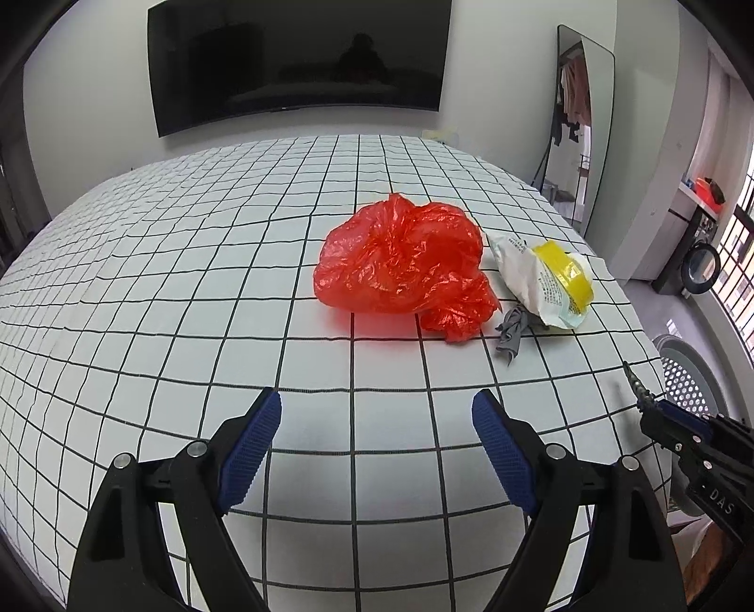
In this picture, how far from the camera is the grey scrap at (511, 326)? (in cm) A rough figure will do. 19cm.
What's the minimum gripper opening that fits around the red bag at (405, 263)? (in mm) 112mm.
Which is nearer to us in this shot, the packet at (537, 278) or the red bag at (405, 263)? The red bag.
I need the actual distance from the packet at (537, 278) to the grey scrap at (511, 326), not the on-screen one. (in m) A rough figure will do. 0.04m.
